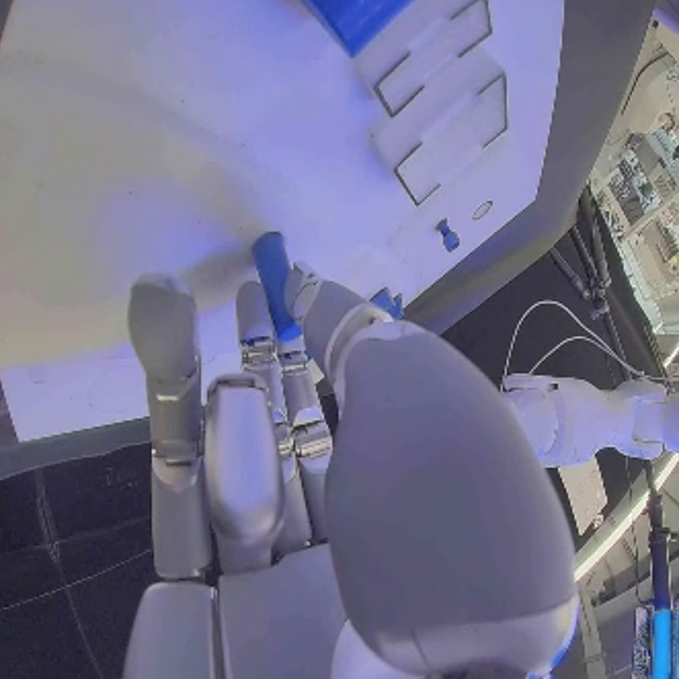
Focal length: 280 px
the spot at (571,450) observed depth: 0.28 m
viewer distance to the peg at (273,277): 0.13 m
distance camera to the board at (146,134): 0.07 m
nearest to cam (the spot at (138,380)|the spot at (421,267)): the spot at (138,380)
depth to the spot at (513,364): 0.65 m
depth to the spot at (111,351): 0.14 m
